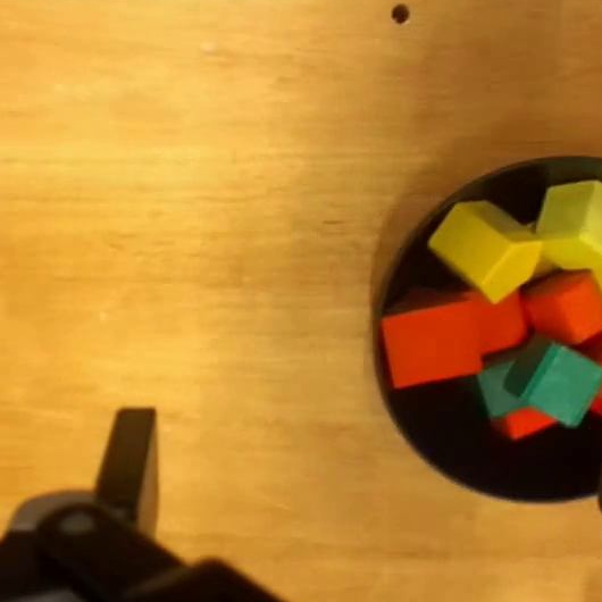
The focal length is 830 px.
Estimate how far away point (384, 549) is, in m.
0.50
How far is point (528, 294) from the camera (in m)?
0.43
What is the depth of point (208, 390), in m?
0.49
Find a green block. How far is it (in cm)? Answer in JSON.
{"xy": [557, 378], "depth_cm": 40.8}
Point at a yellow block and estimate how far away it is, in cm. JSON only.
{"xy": [481, 242], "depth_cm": 40.7}
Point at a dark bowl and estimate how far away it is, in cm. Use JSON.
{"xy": [541, 469], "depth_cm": 43.1}
